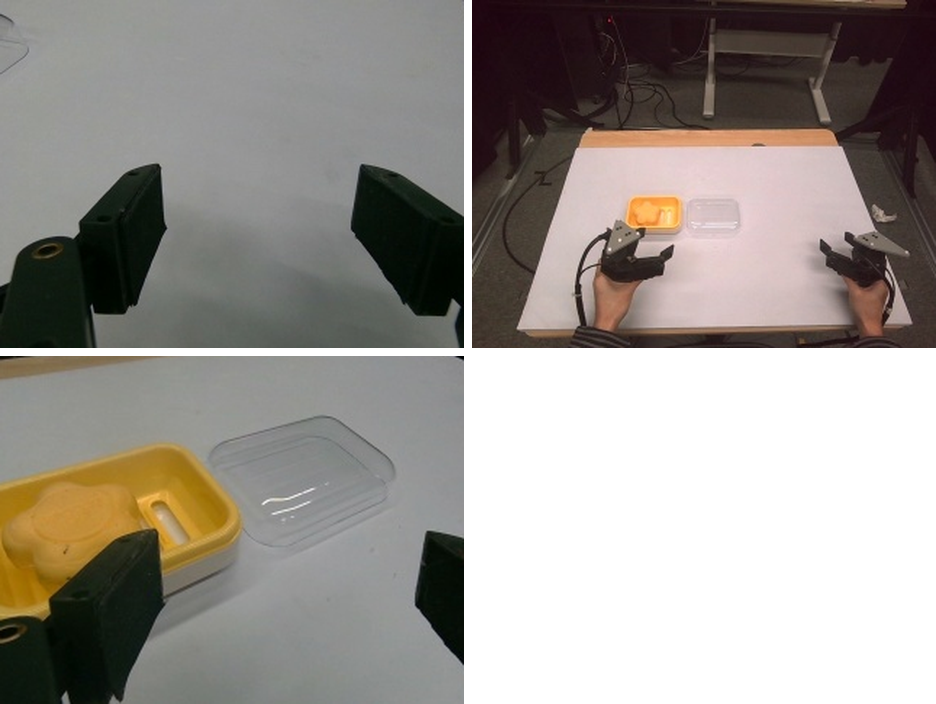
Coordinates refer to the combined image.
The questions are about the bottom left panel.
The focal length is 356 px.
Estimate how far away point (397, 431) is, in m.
0.349
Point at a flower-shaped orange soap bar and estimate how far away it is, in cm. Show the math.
Location: (67, 526)
Edge pixels: (15, 563), (124, 488)
Apparent size = √((124 - 15)² + (563 - 488)²) = 132 px
Real size ≈ 6.1 cm
Depth = focal length × real size / apparent size = 356 × 6.1 / 132 = 16.5 cm
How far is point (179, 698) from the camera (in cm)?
16.4
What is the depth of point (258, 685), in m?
0.172
